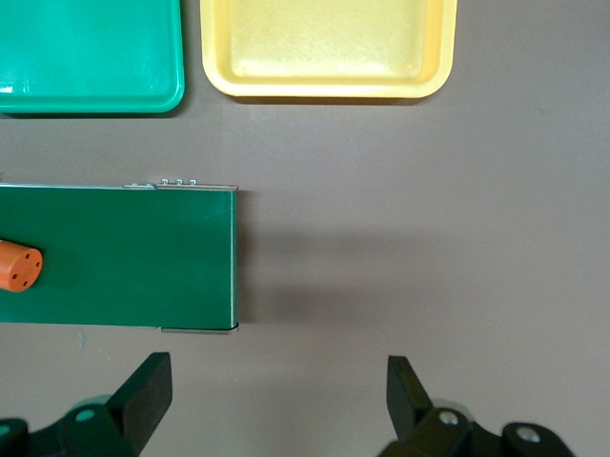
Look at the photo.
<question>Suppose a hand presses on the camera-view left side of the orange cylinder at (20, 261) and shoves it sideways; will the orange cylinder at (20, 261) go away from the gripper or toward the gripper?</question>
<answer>toward the gripper</answer>
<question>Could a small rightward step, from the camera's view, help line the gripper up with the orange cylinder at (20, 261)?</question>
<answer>no</answer>
